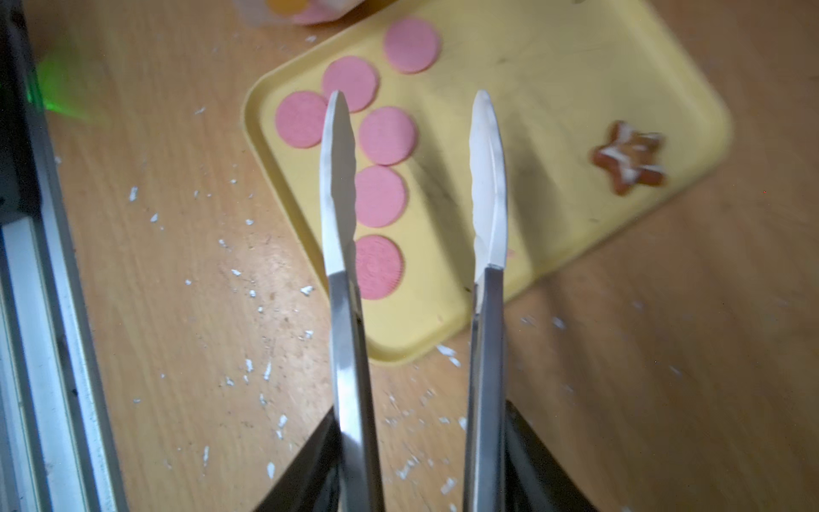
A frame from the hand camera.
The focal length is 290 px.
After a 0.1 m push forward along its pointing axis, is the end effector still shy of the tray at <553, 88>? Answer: Yep
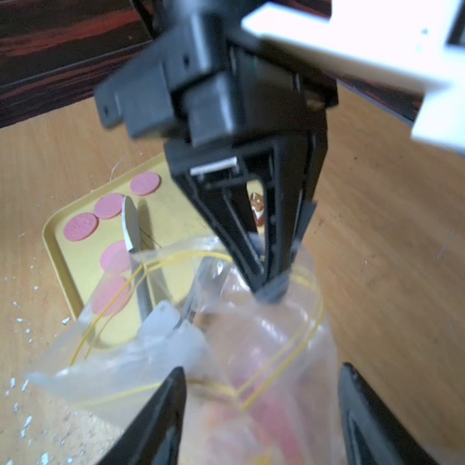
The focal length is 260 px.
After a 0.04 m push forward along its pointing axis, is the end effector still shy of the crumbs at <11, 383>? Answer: Yep
